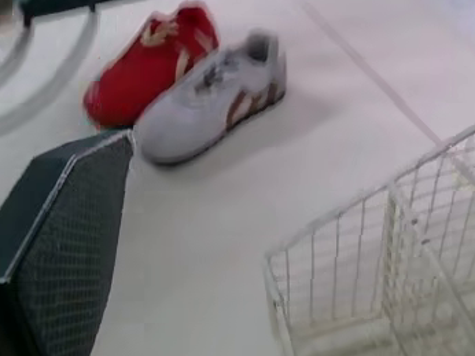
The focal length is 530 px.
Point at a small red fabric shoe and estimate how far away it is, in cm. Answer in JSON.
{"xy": [170, 46], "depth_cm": 51.3}
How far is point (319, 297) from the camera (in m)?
0.35
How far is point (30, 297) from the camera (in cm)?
6.1
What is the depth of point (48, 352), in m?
0.07
